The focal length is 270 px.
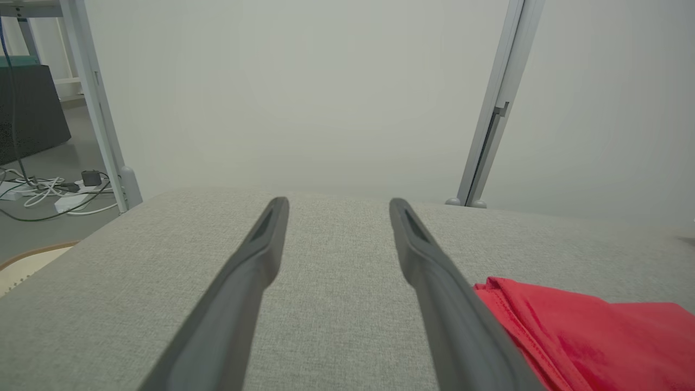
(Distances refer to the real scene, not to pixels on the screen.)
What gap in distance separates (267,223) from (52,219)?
1.340 m

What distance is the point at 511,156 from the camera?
0.688 meters

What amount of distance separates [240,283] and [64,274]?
33.6 centimetres

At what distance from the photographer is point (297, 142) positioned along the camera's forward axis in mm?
727

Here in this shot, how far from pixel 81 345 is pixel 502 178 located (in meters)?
0.828

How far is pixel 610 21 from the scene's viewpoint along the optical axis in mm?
537

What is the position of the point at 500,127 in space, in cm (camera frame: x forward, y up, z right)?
(66.2, 14.6, 38.2)

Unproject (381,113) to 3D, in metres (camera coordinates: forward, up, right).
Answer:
(0.673, 0.184, 0.087)

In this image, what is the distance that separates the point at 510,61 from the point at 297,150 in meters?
0.557

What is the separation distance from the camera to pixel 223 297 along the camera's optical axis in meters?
0.064

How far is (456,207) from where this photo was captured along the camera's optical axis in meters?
0.437

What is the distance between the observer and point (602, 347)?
17.5cm

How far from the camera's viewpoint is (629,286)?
0.904ft

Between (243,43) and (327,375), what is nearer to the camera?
(327,375)

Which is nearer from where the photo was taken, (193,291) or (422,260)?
(422,260)

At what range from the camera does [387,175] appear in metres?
0.742

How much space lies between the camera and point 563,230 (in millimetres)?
383

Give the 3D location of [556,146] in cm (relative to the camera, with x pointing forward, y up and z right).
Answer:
(66.3, 9.9, 53.0)

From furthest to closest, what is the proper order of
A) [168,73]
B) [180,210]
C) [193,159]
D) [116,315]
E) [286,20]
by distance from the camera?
[193,159]
[168,73]
[286,20]
[180,210]
[116,315]

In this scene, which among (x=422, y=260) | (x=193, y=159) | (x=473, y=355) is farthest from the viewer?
(x=193, y=159)

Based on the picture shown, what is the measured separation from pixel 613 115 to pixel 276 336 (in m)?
0.856

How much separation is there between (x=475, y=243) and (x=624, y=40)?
62.7cm

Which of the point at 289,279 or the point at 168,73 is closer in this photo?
the point at 289,279
